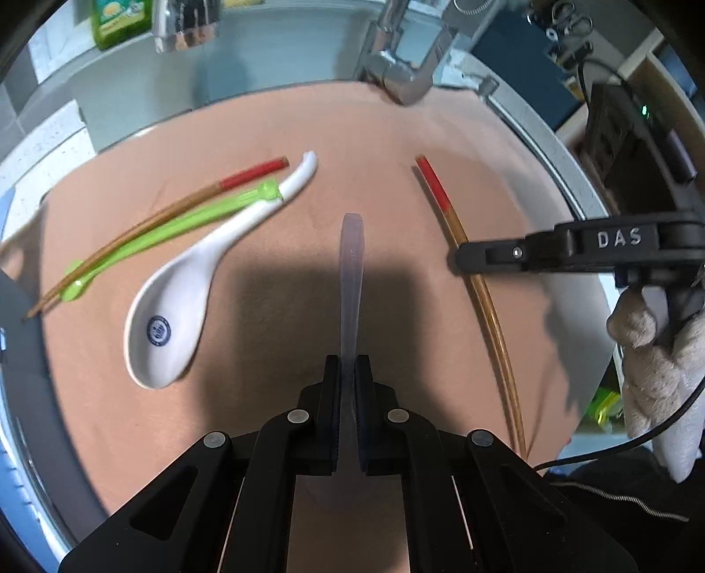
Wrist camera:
Question: Check if the tan mat at (309, 128) is closer to camera than the red-tipped chopstick at (168, 212).
Answer: no

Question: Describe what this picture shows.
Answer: A black gripper holds a translucent utensil over a peach-colored surface with a few other utensils on it, while a second black gripper reaches in from the right and a metal faucet stands at the back.

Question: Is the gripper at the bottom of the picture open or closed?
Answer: The gripper is closed.

Question: Let me check the distance from the red-tipped chopstick at (168, 212) to the tan mat at (309, 128). I need it in inches. Reply in plain English.
Answer: As the crow flies, the red-tipped chopstick at (168, 212) to the tan mat at (309, 128) is 4.8 inches.

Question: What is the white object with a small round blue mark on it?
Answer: A white spoon

Question: Camera distance of the translucent plastic spoon at (351, 282) in inches? Reply in plain English.
Answer: Along the camera's viewing axis, the translucent plastic spoon at (351, 282) is 5.7 inches out.

